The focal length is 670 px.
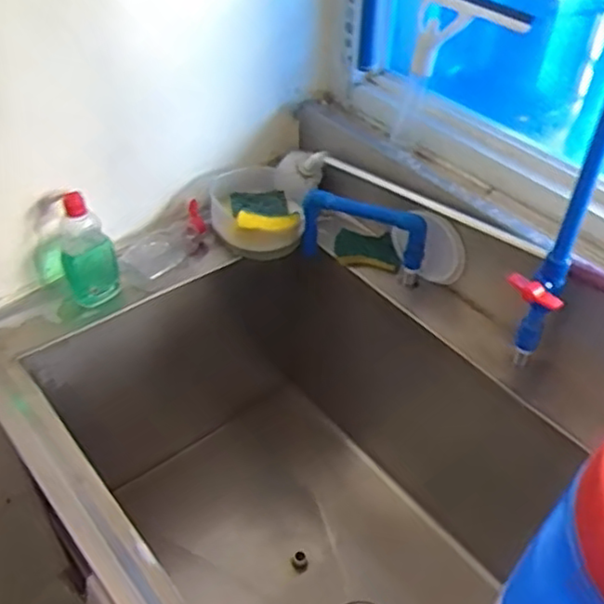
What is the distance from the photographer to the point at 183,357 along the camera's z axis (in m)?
1.032

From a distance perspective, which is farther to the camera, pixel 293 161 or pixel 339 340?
pixel 339 340

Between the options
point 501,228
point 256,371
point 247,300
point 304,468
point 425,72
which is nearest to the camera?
point 501,228

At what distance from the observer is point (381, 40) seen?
1004 millimetres

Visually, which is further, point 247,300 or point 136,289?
point 247,300

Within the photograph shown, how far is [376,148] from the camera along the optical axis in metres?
0.945

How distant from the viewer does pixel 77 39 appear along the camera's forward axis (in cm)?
89.4

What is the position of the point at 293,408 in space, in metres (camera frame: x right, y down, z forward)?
(-0.017, 0.201, 1.252)

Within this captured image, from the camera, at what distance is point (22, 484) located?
3.538 ft

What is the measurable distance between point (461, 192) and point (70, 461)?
582mm

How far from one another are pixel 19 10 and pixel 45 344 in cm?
39.3

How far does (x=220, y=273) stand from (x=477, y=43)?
0.565 metres

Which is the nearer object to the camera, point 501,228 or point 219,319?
point 501,228

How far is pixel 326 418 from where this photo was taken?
1.278 meters

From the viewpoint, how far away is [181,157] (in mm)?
1169

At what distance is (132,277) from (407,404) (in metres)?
0.611

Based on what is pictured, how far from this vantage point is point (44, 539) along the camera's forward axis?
45.95 inches

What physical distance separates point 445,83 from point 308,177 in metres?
0.309

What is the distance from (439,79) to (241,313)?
51.6 cm

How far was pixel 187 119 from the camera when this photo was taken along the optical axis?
113.9cm

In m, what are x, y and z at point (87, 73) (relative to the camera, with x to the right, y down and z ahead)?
(-0.297, -0.316, 0.942)

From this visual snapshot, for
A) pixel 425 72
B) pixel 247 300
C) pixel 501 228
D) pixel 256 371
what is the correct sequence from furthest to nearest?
pixel 256 371 → pixel 247 300 → pixel 425 72 → pixel 501 228

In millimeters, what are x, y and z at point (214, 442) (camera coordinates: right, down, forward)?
(-154, 247, 1165)
